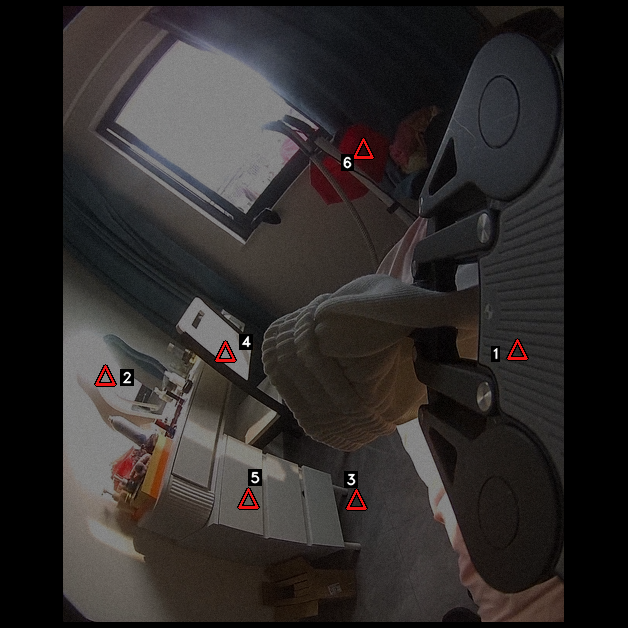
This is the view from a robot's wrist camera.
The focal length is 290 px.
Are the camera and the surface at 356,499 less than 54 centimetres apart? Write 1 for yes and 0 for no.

0

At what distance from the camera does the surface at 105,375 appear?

102.4 centimetres.

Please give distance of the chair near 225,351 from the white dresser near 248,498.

56.2 centimetres.

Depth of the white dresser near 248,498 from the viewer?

72.5 centimetres.

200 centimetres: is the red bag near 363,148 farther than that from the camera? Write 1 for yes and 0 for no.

0

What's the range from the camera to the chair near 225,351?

106.4 centimetres.

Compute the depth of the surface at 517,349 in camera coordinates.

4.9 centimetres.

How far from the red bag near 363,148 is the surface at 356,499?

149.9 centimetres.

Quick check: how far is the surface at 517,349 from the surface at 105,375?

150.3 centimetres.

